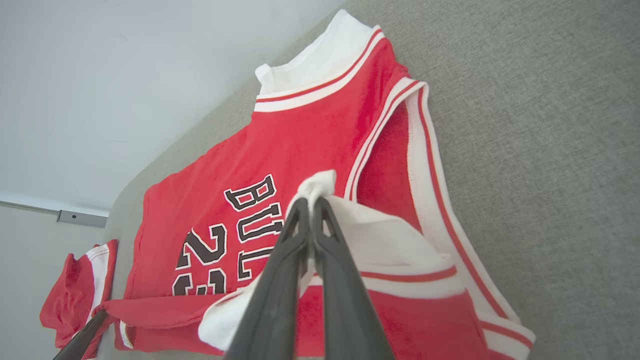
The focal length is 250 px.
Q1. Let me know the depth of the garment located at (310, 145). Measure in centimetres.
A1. I'd say 20.7 centimetres.

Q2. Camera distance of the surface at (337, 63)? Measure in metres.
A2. Around 0.210 metres.

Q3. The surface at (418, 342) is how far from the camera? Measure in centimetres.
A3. It's roughly 12.8 centimetres from the lens.

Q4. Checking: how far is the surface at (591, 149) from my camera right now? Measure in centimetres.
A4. I'd say 11.4 centimetres.

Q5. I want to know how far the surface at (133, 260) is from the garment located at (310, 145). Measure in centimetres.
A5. It comes to 32.5 centimetres.

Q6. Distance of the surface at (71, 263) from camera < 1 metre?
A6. yes

